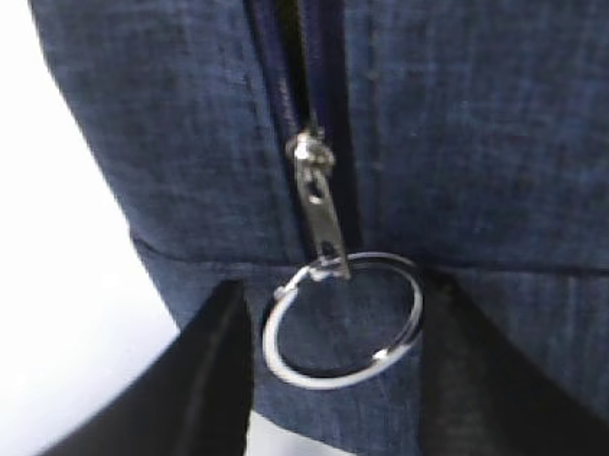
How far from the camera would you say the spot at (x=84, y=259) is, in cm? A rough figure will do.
27 cm
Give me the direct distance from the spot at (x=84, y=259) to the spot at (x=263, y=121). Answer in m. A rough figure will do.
0.18 m
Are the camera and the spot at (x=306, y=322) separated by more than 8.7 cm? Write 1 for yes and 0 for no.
1
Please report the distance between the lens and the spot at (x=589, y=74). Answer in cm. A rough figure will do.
8 cm
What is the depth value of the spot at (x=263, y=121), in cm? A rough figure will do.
10 cm
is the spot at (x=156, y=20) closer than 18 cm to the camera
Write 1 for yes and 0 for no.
1
